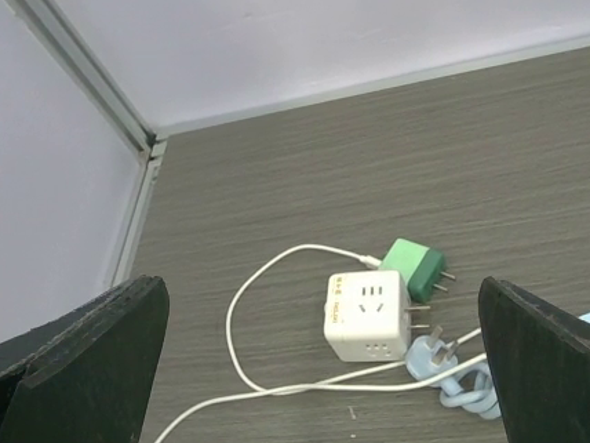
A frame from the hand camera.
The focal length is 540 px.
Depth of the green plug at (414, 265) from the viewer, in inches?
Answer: 17.2 inches
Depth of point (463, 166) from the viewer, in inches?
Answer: 20.3 inches
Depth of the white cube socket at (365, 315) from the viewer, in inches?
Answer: 15.4 inches
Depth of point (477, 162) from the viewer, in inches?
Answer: 20.2 inches
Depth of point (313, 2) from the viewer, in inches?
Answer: 23.1 inches
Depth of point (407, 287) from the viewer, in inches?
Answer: 17.0 inches
